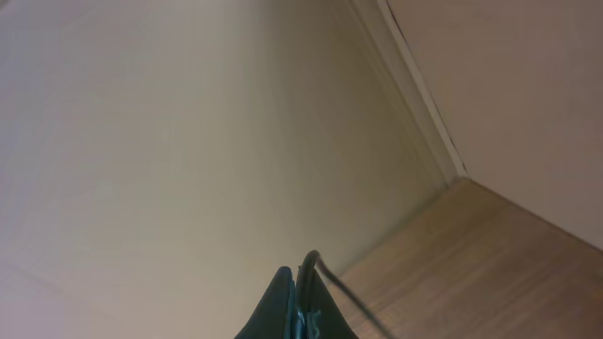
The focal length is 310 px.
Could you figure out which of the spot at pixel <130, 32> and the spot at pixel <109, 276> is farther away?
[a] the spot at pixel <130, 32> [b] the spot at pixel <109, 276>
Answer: [b]
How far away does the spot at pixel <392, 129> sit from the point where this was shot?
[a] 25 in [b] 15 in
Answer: [a]
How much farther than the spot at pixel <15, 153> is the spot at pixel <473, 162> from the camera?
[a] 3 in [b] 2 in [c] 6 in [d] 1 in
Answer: [c]
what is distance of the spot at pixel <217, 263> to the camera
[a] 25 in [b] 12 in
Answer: [a]
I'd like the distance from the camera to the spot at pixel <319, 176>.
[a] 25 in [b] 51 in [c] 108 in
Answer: [a]
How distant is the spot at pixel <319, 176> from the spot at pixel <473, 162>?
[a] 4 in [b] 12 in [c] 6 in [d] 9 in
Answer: [b]
